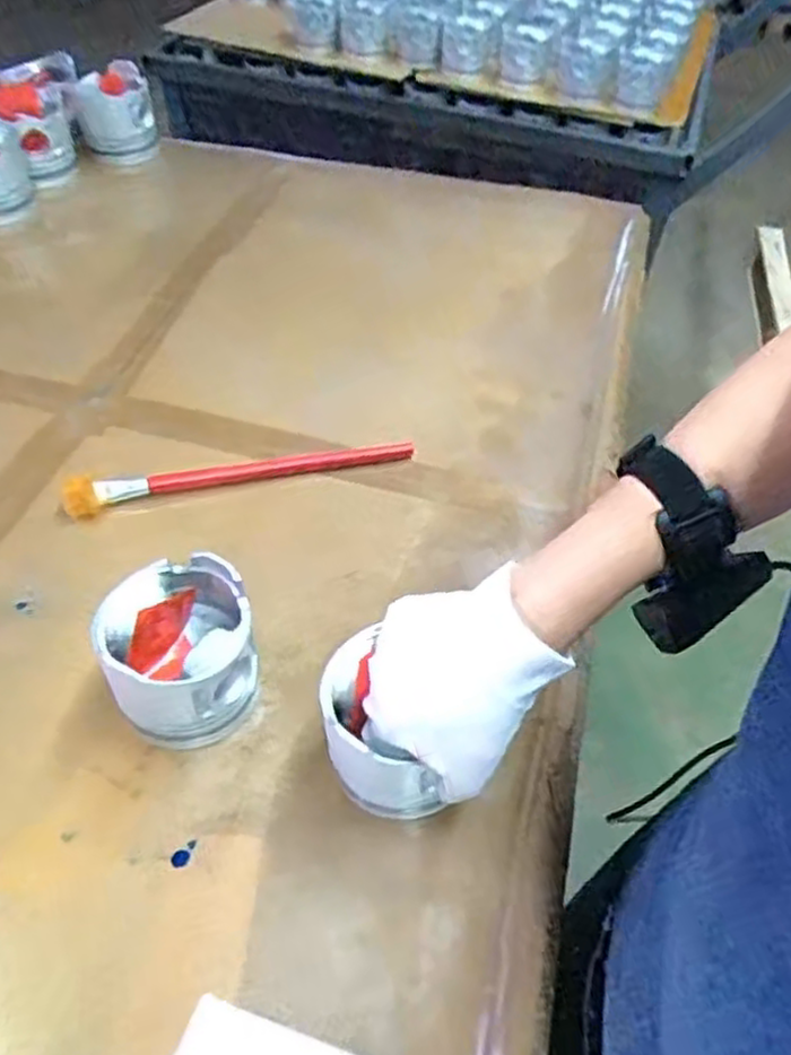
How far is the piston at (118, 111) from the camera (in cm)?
103.4
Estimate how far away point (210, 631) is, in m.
0.470
